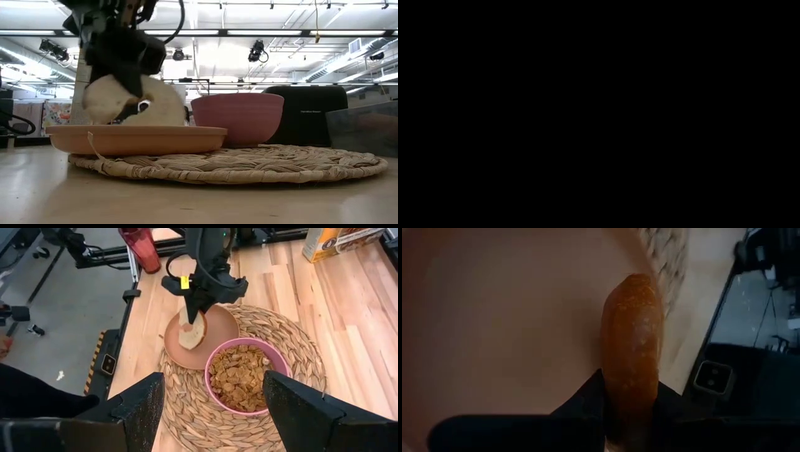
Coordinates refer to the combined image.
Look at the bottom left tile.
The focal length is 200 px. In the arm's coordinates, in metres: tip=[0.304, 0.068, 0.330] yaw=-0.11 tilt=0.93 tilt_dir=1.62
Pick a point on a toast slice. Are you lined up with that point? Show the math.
Toast slice: pixel (191, 334)
Spot straight below the gripper: (237, 440)
Gap right in the picture ~ -0.083 m
Gap up in the picture ~ 0.224 m
Picture right, in the arm's axes = (cos(yaw), sin(yaw)) = (cos(-0.11), sin(-0.11)) = (0.994, -0.110)
Picture up, in the arm's axes = (-sin(yaw), cos(yaw)) = (0.110, 0.994)
Move = gap right * picture right + gap up * picture up = -0.083 * (0.994, -0.110) + 0.224 * (0.110, 0.994) = (-0.058, 0.232) m
Goal = tip + move = (0.304, 0.068) + (-0.058, 0.232) = (0.246, 0.300) m
Distance to move = sqrt((-0.058)**2 + 0.232**2) = 0.239 m
Lined up (within 0.02 m)? 0.239 >= 0.02, so no
